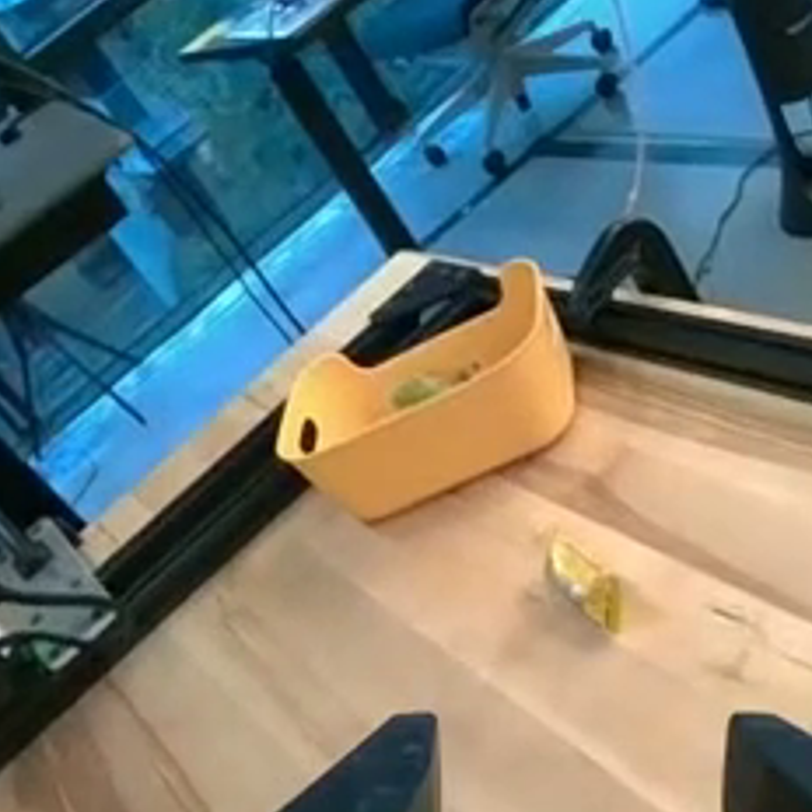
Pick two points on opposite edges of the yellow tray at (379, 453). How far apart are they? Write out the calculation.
Actual span ≈ 14.5 cm
Edge pixels: (300, 466), (561, 338)
Span in pixels = √((561 − 300)² + (466 − 338)²) = 291 px
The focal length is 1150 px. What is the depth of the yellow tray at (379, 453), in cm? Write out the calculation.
Distance from the camera = focal length × actual span ÷ span in pixels = 1150 × 14.5 ÷ 291 = 57.3 cm
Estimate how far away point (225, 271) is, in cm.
356.6
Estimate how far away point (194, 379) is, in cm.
330.7
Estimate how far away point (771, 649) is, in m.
0.41
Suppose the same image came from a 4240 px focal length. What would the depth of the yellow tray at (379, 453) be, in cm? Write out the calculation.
Distance from the camera = focal length × actual span ÷ span in pixels = 4240 × 14.5 ÷ 291 = 211.3 cm
